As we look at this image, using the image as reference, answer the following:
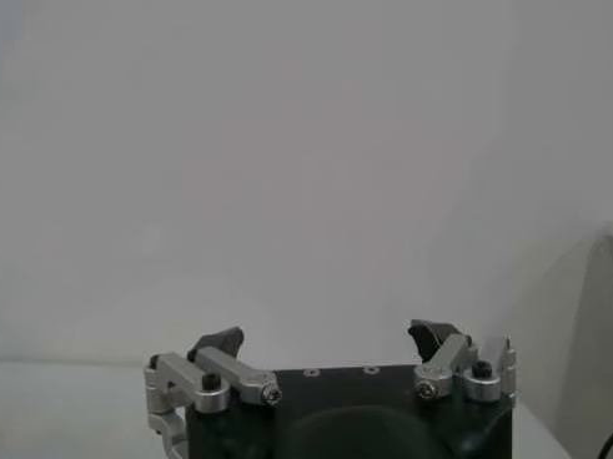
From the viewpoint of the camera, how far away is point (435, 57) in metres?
0.522

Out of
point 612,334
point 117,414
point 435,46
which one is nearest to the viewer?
point 117,414

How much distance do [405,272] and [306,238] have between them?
0.470 ft

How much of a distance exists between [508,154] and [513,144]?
14 mm

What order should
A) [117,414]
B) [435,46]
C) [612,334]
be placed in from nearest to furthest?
1. [117,414]
2. [435,46]
3. [612,334]

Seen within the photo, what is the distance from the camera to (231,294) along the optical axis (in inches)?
22.37

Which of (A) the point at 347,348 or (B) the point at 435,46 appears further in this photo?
(A) the point at 347,348

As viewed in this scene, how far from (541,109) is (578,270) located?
0.742 feet

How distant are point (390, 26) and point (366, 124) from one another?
0.399ft

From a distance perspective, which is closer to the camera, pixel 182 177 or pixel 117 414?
pixel 117 414

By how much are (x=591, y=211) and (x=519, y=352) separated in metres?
0.217

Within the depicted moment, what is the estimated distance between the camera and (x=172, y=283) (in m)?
0.566

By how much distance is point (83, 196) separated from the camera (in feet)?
1.801

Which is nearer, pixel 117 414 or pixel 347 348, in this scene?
pixel 117 414

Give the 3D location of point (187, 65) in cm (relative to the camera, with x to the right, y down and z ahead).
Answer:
(-15.1, -20.9, 52.6)

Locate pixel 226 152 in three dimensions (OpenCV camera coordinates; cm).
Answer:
(-10.5, -10.0, 54.1)

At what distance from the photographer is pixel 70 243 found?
1.818 ft

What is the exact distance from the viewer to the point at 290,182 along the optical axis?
546 millimetres

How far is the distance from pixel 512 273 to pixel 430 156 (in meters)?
0.200

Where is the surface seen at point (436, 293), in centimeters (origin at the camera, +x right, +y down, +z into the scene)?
(18.0, 8.9, 56.8)

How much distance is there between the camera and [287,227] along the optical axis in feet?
1.821

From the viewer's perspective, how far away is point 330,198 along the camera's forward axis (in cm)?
54.9

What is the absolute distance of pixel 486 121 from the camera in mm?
534
